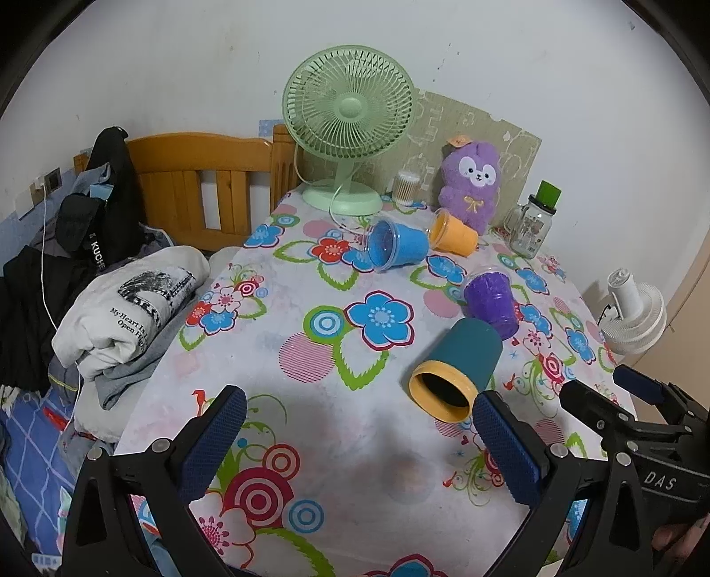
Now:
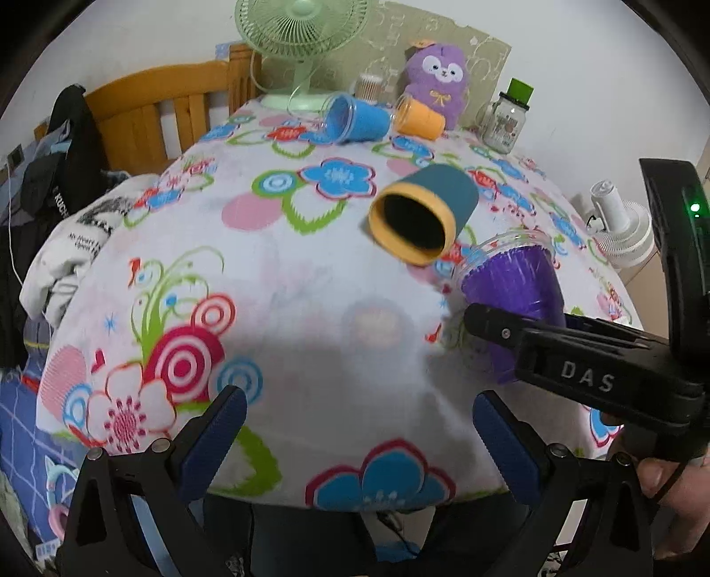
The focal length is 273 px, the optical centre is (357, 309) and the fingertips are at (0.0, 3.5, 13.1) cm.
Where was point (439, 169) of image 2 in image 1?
[468, 333]
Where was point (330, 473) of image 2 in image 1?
[370, 574]
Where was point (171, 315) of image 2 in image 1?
[244, 457]
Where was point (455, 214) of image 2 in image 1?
[477, 386]
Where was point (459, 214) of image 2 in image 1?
[483, 384]
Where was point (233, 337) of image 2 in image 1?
[299, 480]
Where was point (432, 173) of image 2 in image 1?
[461, 339]
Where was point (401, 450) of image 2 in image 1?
[417, 561]
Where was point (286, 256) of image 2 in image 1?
[339, 412]
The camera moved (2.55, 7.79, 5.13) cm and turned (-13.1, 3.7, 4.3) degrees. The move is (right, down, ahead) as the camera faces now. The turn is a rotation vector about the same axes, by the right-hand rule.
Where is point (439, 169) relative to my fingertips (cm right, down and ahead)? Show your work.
Match in image 1: (468, 333)
Lens distortion: too large to triangulate
Depth by eye ≈ 21.1 cm
Right of the camera ≈ 7.3 cm
Down from the camera ≈ -12.3 cm
From the fingertips = (right, down, depth) − fingertips = (7.3, -12.3, 21.1) − (0.0, 3.5, 13.1) = (7.3, -15.8, 8.0) cm
Would the fingertips close on that exact spot? no
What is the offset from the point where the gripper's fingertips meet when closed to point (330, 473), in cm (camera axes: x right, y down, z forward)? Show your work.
Match in image 1: (370, 574)
Lens distortion: too large to triangulate
Depth by eye ≈ 11.9 cm
Right of the camera ≈ -1.3 cm
Down from the camera ≈ 8.2 cm
From the fingertips = (right, down, depth) − fingertips = (-1.3, 8.2, 11.9) − (0.0, 3.5, 13.1) = (-1.3, 4.7, -1.2) cm
Would the fingertips close on that exact spot? no
